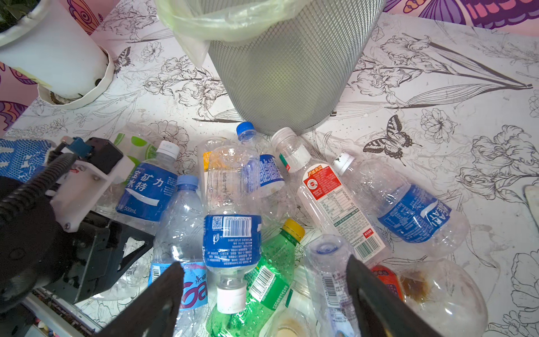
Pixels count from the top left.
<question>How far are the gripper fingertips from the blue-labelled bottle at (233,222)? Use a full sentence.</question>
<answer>Right now, the blue-labelled bottle at (233,222) is 11 cm from the gripper tips.</answer>
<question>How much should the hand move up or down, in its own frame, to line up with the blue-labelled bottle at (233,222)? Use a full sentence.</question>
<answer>The up/down offset of the blue-labelled bottle at (233,222) from the tool axis, in the gripper's own frame, is 5 cm down.</answer>
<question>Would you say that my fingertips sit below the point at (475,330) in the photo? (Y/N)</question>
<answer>N.</answer>
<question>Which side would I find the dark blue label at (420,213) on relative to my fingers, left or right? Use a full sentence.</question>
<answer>Relative to the gripper, the dark blue label at (420,213) is on the right.</answer>
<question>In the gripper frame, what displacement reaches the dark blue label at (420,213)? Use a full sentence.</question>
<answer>Measured from the fingertips in the gripper's frame, the dark blue label at (420,213) lies 18 cm right, 6 cm down and 12 cm forward.</answer>
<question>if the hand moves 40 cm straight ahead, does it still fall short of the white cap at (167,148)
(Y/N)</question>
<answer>N.</answer>
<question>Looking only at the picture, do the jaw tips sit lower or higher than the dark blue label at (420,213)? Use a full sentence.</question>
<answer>In the picture, the jaw tips appear lower than the dark blue label at (420,213).</answer>
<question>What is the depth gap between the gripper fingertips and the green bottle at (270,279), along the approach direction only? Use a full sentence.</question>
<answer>The approach-axis offset between the TCP and the green bottle at (270,279) is 8 cm.</answer>
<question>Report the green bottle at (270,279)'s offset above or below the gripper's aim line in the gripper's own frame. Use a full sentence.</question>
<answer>The up/down move of the end effector in its own frame that lines it up with the green bottle at (270,279) is 12 cm down.</answer>
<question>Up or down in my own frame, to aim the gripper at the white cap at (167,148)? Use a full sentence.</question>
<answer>For pointing at the white cap at (167,148), the required vertical shift in the gripper's frame is down.</answer>
